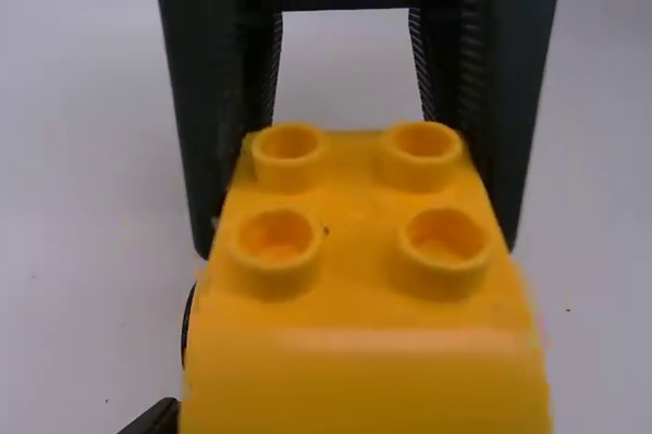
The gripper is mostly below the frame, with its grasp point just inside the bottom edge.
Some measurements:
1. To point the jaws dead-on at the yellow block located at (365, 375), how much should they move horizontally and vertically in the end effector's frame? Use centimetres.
right 0.4 cm, then up 4.7 cm
